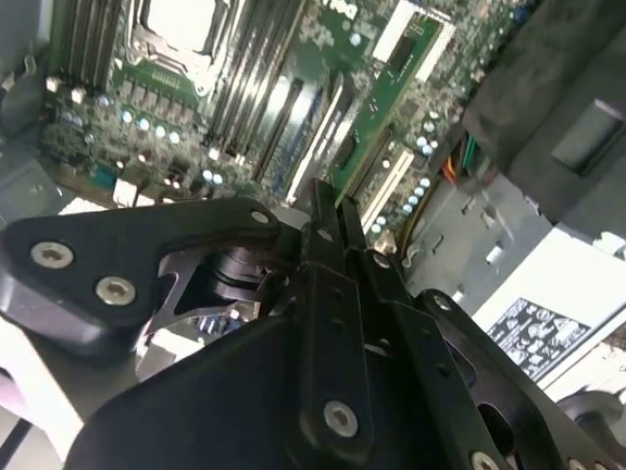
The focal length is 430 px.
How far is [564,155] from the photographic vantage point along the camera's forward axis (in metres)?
0.217

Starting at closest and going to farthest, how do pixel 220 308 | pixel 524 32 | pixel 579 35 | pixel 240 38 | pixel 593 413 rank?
pixel 220 308, pixel 579 35, pixel 524 32, pixel 240 38, pixel 593 413

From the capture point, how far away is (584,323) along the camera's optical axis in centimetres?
25.1

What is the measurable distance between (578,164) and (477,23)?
0.144m

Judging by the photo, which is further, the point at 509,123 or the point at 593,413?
the point at 593,413

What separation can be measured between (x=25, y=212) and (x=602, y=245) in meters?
0.368

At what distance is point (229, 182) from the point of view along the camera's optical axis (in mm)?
379

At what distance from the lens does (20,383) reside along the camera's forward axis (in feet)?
0.232

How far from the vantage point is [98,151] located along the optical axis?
1.212 ft

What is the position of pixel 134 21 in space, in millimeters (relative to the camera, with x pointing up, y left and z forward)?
(156, 131, 307)

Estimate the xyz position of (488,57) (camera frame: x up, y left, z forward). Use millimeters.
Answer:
(128, -126, 312)

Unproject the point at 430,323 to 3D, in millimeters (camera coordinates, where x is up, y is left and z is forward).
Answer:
(-20, -27, 99)

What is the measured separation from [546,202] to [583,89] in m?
0.056

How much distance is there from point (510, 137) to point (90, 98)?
30.1cm

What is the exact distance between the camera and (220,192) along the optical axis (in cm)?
38.4

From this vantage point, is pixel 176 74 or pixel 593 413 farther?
pixel 593 413

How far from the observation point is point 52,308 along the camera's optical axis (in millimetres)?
64

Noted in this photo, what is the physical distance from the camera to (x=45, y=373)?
0.064 meters

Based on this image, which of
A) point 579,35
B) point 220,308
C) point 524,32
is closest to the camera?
point 220,308

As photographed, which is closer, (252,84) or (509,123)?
(509,123)

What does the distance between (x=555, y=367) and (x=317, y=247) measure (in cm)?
23.1

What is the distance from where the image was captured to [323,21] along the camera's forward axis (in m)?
0.307

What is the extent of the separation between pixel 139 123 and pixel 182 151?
0.041 m
